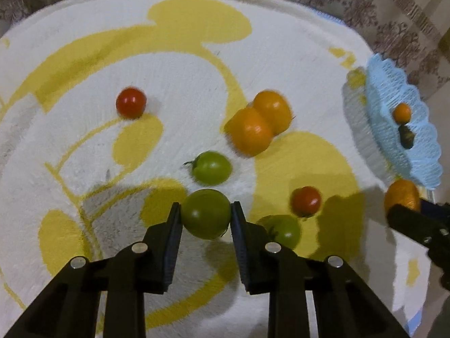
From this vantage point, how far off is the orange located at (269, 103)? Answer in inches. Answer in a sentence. The distance between the camera and the orange located at (269, 103) comes out to 7.0 inches.
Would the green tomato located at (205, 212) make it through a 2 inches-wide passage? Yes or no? Yes
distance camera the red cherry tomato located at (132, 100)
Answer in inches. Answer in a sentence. In this image, the depth of the red cherry tomato located at (132, 100) is roughly 6.7 inches.
